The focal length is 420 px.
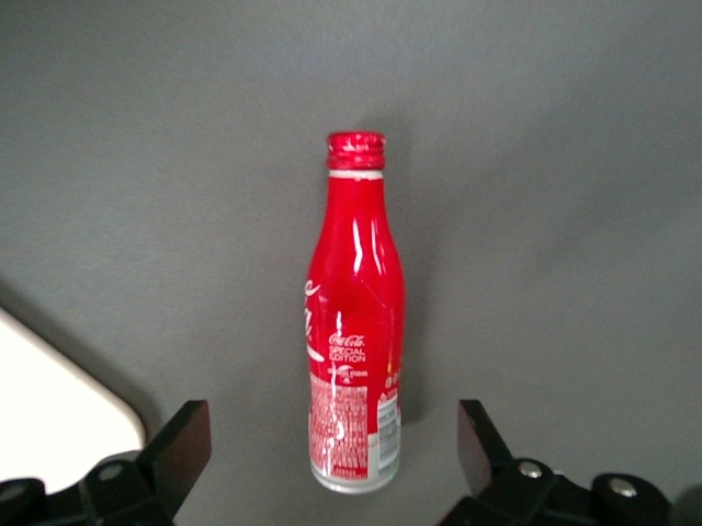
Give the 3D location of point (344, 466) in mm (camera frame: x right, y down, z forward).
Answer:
(-5, 97, 201)

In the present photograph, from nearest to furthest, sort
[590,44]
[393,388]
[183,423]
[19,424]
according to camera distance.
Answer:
1. [183,423]
2. [393,388]
3. [590,44]
4. [19,424]

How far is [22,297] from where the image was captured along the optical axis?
0.786 feet

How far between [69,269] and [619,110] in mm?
318

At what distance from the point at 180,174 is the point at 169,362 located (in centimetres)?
11.1

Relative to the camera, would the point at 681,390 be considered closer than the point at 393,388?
No

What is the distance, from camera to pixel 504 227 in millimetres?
241

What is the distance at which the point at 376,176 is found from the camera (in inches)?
7.34

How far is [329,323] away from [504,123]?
0.14 meters

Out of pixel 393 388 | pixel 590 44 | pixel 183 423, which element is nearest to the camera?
pixel 183 423

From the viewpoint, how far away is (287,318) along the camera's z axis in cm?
24.9

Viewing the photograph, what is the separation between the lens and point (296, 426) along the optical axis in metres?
0.27

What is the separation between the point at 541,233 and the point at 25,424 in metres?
0.33

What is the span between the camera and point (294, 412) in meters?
0.26

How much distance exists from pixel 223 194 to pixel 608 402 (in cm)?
27.0

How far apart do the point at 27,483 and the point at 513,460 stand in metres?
0.11

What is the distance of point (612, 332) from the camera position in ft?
0.85

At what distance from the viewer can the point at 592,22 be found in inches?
8.61

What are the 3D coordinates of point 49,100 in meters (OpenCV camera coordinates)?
(-0.159, -0.085, 0.217)

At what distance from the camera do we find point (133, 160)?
0.739 ft

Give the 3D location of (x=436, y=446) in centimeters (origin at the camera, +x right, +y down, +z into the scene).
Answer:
(5.2, 11.8, 27.2)

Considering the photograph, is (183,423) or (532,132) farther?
(532,132)

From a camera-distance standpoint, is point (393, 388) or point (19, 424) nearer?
point (393, 388)
